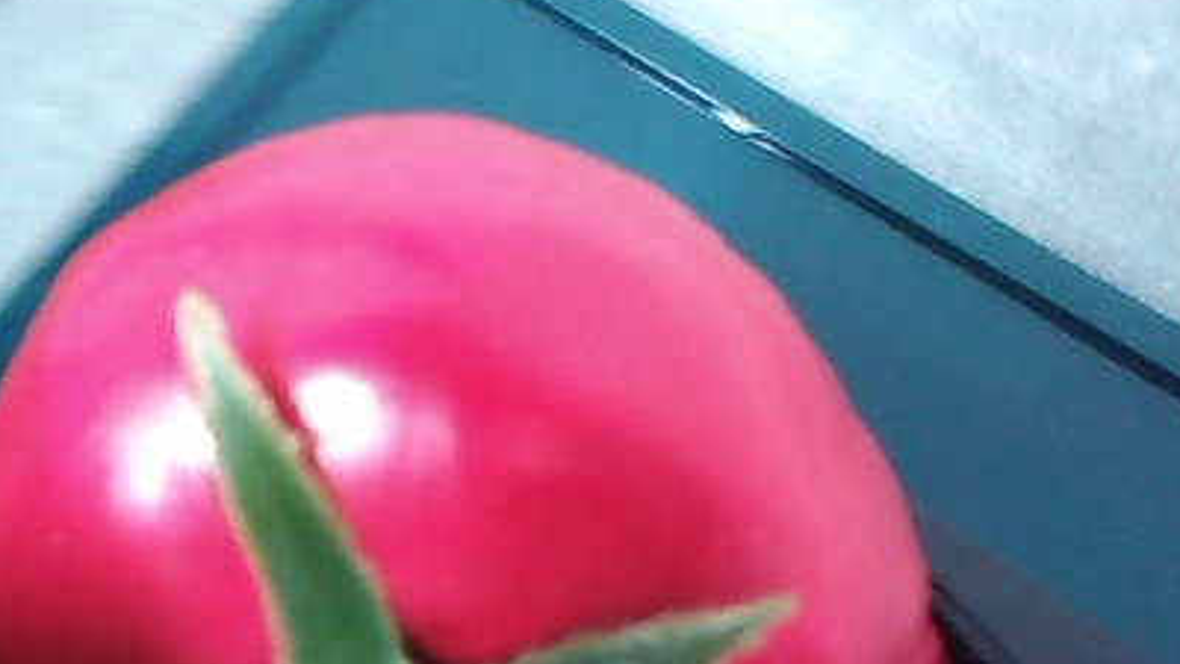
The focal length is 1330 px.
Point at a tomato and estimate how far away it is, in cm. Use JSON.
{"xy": [573, 426], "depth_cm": 7.2}
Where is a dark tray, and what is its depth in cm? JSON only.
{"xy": [1137, 509], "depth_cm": 23.9}
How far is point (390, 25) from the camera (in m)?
0.287
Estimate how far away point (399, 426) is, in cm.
7.1
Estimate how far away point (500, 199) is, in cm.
8.4
